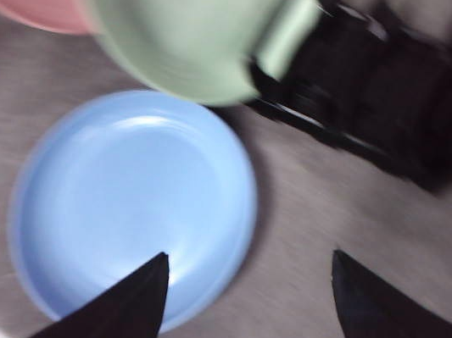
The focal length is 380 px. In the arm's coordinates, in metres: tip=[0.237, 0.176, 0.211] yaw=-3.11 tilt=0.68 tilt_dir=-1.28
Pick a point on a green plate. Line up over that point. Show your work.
Green plate: pixel (184, 30)
Spot straight below the gripper: (296, 276)
Error right in the image ≈ -0.078 m
Error up in the image ≈ 0.186 m
Image right, in the arm's axes = (cos(yaw), sin(yaw)) = (cos(-3.11), sin(-3.11)) = (-1.000, -0.032)
Image up, in the arm's axes = (-sin(yaw), cos(yaw)) = (0.032, -1.000)
Move = error right × image right + error up × image up = -0.078 × (-1.000, -0.032) + 0.186 × (0.032, -1.000) = (0.084, -0.184) m
New position = tip + move = (0.237, 0.176) + (0.084, -0.184) = (0.321, -0.008) m
Distance to move = √(0.084² + (-0.184)²) = 0.202 m
Already lined up (within 0.02 m)? 0.202 ≥ 0.02, so no
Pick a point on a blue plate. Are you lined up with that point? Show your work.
Blue plate: pixel (141, 174)
Spot straight below the gripper: (296, 276)
Error right in the image ≈ -0.129 m
Error up in the image ≈ 0.084 m
Image right, in the arm's axes = (cos(yaw), sin(yaw)) = (cos(-3.11), sin(-3.11)) = (-1.000, -0.032)
Image up, in the arm's axes = (-sin(yaw), cos(yaw)) = (0.032, -1.000)
Move = error right × image right + error up × image up = -0.129 × (-1.000, -0.032) + 0.084 × (0.032, -1.000) = (0.132, -0.080) m
New position = tip + move = (0.237, 0.176) + (0.132, -0.080) = (0.369, 0.096) m
Distance to move = √(0.132² + (-0.080)²) = 0.154 m
Lined up (within 0.02 m)? 0.154 ≥ 0.02, so no
